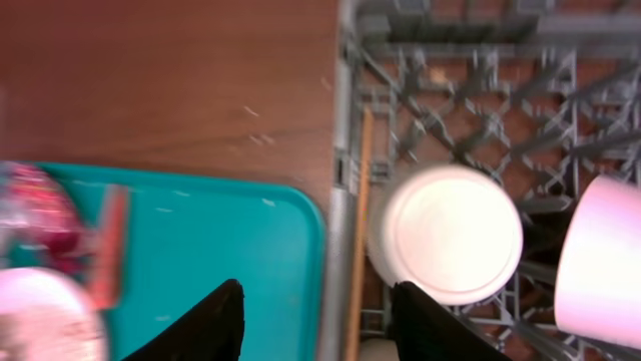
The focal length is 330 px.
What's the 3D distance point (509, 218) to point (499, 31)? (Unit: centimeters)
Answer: 17.8 centimeters.
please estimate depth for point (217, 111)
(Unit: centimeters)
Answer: 36.6 centimeters.
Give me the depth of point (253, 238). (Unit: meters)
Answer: 0.339 meters.
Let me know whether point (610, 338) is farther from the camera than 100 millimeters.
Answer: Yes.
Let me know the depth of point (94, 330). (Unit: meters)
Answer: 0.335 meters.
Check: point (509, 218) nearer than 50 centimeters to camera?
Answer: Yes.
